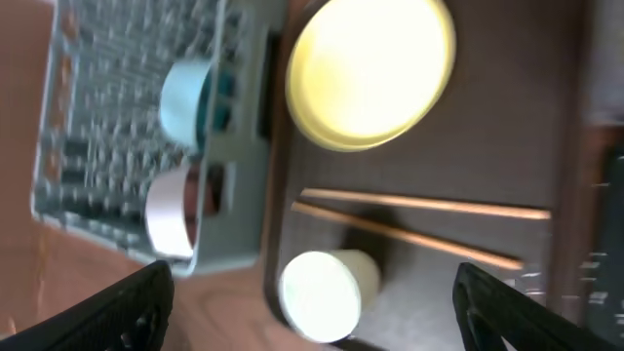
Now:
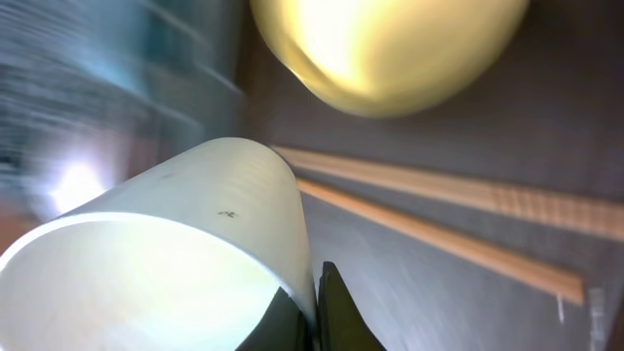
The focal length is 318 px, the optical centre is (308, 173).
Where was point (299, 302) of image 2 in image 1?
on the gripper
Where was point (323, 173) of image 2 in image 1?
[328, 198]
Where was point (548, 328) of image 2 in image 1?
hidden
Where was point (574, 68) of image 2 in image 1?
[487, 109]
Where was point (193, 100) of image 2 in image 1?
[231, 152]
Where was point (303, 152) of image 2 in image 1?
[313, 185]
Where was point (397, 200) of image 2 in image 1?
[384, 212]
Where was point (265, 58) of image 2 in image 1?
[281, 119]
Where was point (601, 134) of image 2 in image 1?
[511, 150]
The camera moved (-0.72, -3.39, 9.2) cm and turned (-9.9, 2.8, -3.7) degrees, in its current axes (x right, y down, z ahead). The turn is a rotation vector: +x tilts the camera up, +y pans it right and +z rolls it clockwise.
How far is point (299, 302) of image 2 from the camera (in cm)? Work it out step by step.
Same point in image 1: it moves with the camera, so can't triangulate
Depth by eye ~ 7.0 cm
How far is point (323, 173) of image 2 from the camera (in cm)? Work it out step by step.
Same point in image 1: (328, 198)
Lens distortion: small
Without the rotation = (328, 198) rotated by (9.9, -2.8, 3.7) degrees = (313, 144)
Disparity in y = 144 - 173 = -29 px
Pixels from centre = 144 - 173 = -29 px
Depth = (focal length * move down - pixels from centre * move ahead) / disparity = (318 * (-3.39) - (-29) * 9.2) / (-29) = (-1078.02 - (-266.8)) / (-29) = -811.22 / (-29) = 28.0 cm
